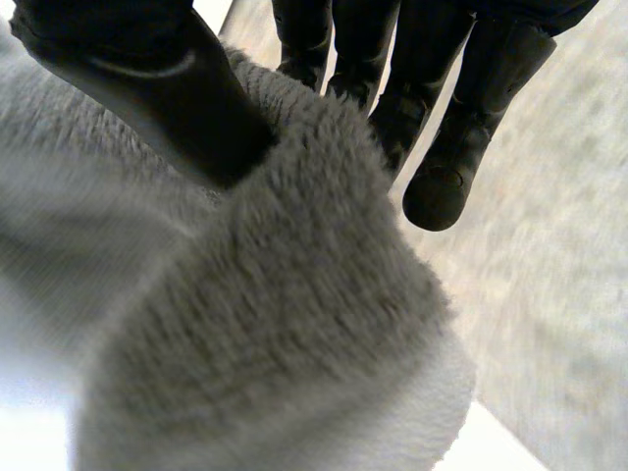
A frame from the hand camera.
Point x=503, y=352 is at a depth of 0.599 meters.
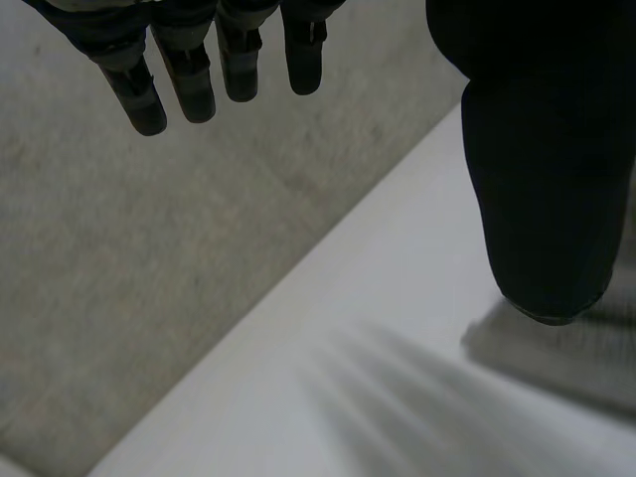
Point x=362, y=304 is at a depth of 0.439 meters.
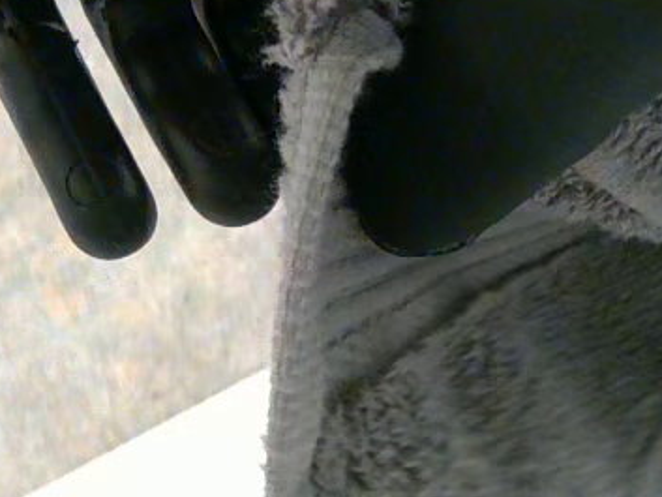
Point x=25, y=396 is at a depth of 0.673 meters.
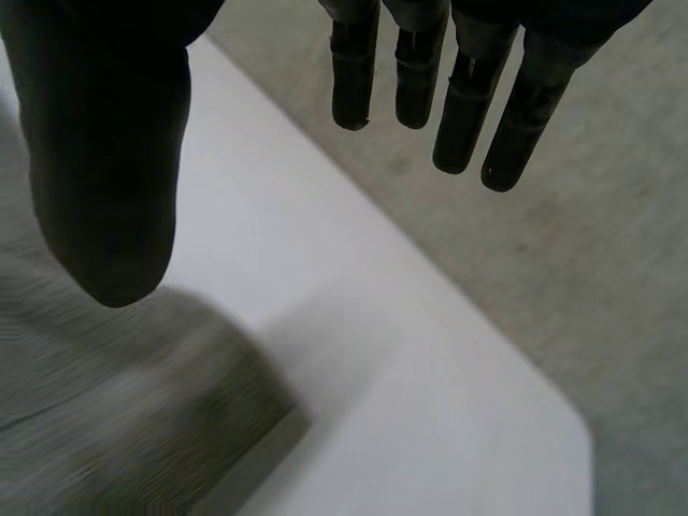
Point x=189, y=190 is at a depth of 0.415 meters.
